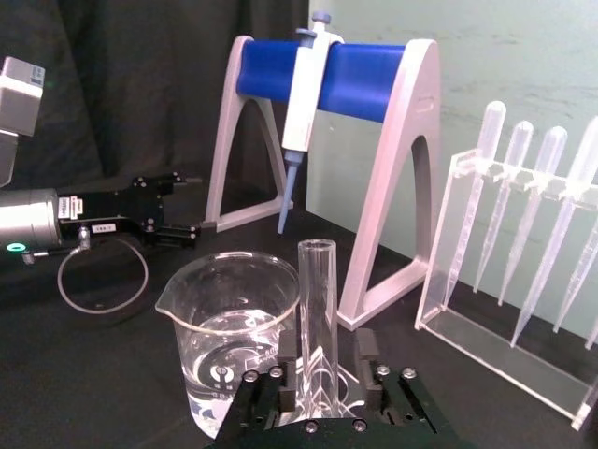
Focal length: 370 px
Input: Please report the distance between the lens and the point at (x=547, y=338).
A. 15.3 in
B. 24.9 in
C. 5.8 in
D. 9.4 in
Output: A.
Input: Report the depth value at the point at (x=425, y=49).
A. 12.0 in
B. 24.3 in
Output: A.
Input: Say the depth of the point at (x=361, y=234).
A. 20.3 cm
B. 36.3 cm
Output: B.
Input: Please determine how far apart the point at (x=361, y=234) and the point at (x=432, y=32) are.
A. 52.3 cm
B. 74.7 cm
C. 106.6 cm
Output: A.
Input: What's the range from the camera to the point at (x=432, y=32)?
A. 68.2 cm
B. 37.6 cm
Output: A.
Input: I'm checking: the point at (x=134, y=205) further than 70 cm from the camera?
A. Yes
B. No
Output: B.
